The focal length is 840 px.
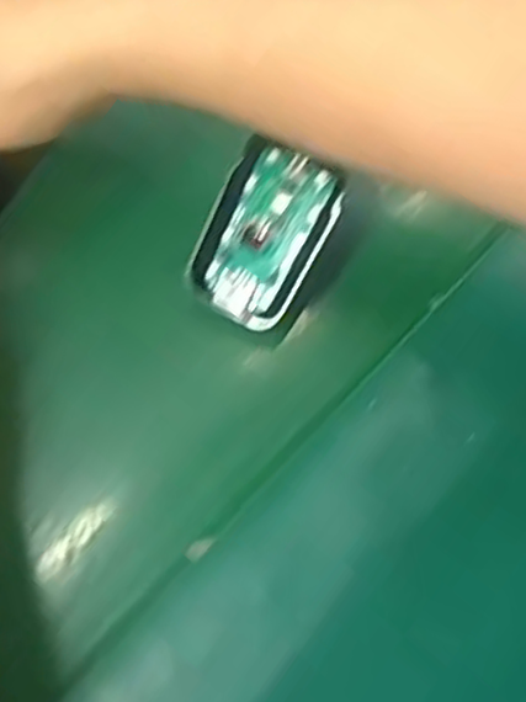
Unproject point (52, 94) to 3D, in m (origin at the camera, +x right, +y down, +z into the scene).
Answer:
(-0.070, -0.085, 0.272)

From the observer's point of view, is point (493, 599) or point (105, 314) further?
point (105, 314)

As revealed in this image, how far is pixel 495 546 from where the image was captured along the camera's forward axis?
328 mm

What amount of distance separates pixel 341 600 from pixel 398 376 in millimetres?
87

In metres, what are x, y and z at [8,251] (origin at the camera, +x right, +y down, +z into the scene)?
(-0.106, -0.042, 0.352)

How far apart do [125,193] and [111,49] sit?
4.78 inches

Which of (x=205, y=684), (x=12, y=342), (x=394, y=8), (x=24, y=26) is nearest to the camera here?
(x=394, y=8)

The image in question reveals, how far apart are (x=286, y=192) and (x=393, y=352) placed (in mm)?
78

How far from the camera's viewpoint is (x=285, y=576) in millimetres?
322

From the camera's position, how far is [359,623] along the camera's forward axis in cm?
32.1

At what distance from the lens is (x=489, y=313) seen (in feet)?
1.116

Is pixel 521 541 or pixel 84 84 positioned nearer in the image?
pixel 84 84

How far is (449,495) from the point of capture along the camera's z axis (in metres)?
0.333

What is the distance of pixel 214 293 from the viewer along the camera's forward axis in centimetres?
33.0

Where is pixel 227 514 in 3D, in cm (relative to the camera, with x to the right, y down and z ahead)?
(-1.4, 6.1, 33.4)

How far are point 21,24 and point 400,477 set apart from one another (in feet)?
0.703

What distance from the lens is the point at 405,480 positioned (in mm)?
335

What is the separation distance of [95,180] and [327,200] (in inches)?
4.29

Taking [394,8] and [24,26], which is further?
[24,26]

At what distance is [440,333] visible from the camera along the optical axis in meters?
0.342

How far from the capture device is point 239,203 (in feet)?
1.085

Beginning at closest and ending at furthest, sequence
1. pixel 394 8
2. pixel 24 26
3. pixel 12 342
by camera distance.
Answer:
1. pixel 394 8
2. pixel 24 26
3. pixel 12 342

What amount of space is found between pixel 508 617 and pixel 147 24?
0.244 m
